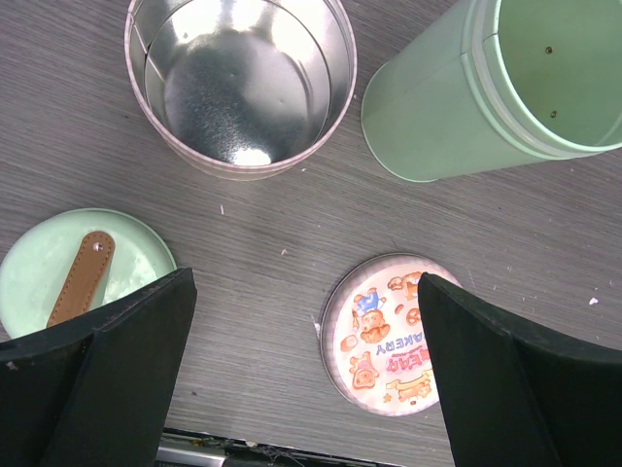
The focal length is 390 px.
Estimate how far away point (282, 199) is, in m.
0.297
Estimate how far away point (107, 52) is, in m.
0.263
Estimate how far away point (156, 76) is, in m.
0.270
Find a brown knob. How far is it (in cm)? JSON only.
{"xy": [83, 272], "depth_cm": 23.9}
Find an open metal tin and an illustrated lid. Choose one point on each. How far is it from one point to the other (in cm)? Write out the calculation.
Open metal tin: pixel (244, 83), depth ≈ 28.6 cm
Illustrated lid: pixel (389, 336), depth ≈ 30.9 cm
Difference across the image ≈ 22.4 cm
Depth difference = 30.9 - 28.6 = 2.3 cm
Straight-line distance = √(difference across the image² + depth difference²) = √(22.4² + 2.3²) = 22.5 cm
